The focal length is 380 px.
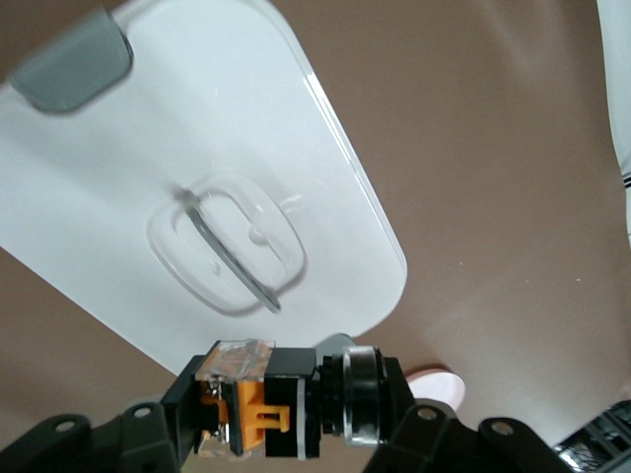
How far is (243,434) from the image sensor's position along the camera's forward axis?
0.122 metres

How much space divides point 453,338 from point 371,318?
1.219 feet

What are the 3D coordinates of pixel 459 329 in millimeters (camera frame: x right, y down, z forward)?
(251, 158, 676)

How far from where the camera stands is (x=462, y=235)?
0.568 m

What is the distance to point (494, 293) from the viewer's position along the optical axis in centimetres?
65.6

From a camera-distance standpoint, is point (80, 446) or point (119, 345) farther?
point (119, 345)

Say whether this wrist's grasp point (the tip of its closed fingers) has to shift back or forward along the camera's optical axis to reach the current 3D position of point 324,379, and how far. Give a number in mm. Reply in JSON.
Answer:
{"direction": "back", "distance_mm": 36}

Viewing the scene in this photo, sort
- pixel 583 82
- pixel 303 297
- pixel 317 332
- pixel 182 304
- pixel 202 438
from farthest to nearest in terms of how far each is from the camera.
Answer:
pixel 583 82, pixel 317 332, pixel 303 297, pixel 182 304, pixel 202 438

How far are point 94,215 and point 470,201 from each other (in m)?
0.468

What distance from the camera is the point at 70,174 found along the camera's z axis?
23.5 centimetres

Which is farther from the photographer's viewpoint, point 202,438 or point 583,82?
point 583,82

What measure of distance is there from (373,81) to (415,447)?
0.398m

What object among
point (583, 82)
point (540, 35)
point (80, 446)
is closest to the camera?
point (80, 446)

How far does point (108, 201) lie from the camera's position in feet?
0.824

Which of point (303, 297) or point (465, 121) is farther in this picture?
point (465, 121)

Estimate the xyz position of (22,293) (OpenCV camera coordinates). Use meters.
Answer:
(-0.326, 0.058, 0.416)

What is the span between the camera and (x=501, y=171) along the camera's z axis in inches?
20.97

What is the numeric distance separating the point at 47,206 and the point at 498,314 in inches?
27.16

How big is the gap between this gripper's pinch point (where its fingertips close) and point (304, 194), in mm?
161

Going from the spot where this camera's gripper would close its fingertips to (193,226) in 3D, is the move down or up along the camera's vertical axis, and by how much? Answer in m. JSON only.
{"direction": "up", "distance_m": 0.073}

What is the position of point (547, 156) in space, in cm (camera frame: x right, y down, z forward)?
(32.9, -12.2, 54.4)

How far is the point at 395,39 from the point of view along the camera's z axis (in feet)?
1.324

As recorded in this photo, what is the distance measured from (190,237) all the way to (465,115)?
1.215ft

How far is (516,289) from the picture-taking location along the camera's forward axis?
67.0cm

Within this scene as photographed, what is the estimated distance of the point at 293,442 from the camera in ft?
0.400

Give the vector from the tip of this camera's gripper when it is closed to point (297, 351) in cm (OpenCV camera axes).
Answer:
(0.2, -2.1, -2.1)

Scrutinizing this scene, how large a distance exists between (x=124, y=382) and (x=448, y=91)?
562 millimetres
